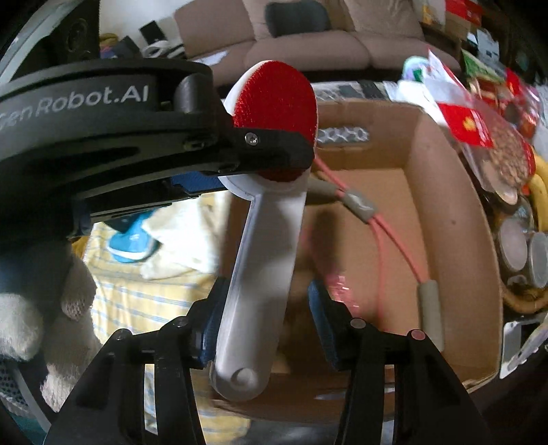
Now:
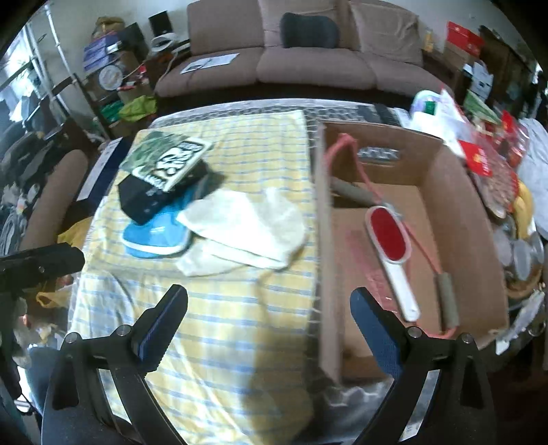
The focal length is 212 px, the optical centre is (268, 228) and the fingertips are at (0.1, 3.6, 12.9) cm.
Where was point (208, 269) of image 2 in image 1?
[162, 273]
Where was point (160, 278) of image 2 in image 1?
[127, 281]
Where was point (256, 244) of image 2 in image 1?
[199, 251]
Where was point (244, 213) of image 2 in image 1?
[193, 220]
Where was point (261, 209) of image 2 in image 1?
[208, 215]
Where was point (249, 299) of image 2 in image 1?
[185, 303]
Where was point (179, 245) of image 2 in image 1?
[145, 251]
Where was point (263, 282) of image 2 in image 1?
[201, 286]
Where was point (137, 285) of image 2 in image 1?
[111, 287]
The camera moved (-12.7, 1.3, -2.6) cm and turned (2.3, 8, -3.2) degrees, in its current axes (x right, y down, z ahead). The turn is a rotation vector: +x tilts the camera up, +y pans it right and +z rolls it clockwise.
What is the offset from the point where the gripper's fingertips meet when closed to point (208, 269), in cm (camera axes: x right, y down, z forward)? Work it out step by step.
Same point in image 1: (162, 273)
Lens distortion: too large to triangulate
Depth by eye ≈ 30.5 cm
Right of the camera ≈ -9.2 cm
Down from the camera ≈ 6.2 cm
From the fingertips = (right, down, depth) − fingertips = (-9.2, 6.2, 30.5) − (0.1, 3.6, 12.9) = (-9.3, 2.6, 17.6) cm
Between the fingers? no
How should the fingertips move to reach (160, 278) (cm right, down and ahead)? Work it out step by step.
Same point in image 1: (127, 281)
Lens distortion: too large to triangulate
Depth by eye ≈ 28.5 cm
Right of the camera ≈ -16.4 cm
Down from the camera ≈ 7.6 cm
From the fingertips = (right, down, depth) − fingertips = (-16.4, 7.6, 28.5) − (0.1, 3.6, 12.9) = (-16.5, 4.0, 15.6) cm
Between the fingers? no
